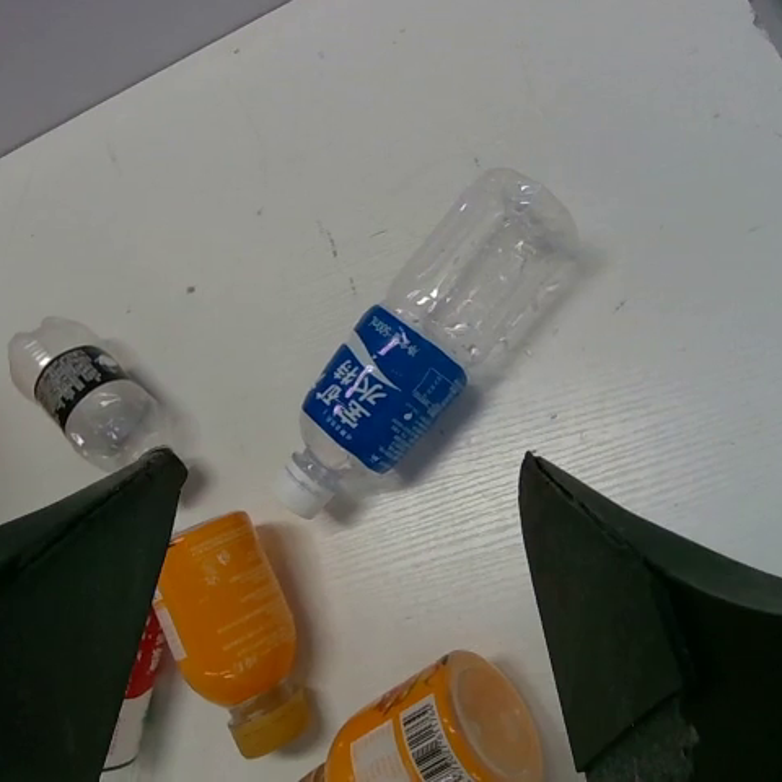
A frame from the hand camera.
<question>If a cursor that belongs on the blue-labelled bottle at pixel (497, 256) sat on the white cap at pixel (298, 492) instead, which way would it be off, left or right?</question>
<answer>Left.</answer>
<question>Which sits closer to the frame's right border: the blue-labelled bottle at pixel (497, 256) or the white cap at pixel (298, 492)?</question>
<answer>The blue-labelled bottle.</answer>
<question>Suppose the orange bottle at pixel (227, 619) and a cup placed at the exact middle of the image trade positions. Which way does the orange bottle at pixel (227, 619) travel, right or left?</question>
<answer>Right.</answer>
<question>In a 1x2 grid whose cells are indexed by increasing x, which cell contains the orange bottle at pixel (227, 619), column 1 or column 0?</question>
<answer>Column 0.</answer>
